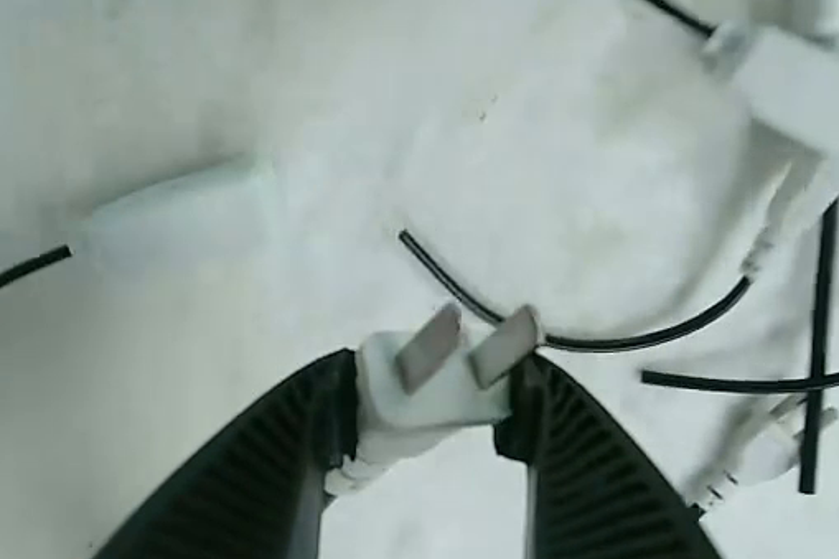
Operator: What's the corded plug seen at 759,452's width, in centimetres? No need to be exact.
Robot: 2 cm
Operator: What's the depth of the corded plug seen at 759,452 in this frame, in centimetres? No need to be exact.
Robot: 24 cm
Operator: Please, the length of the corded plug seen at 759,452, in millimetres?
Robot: 39 mm
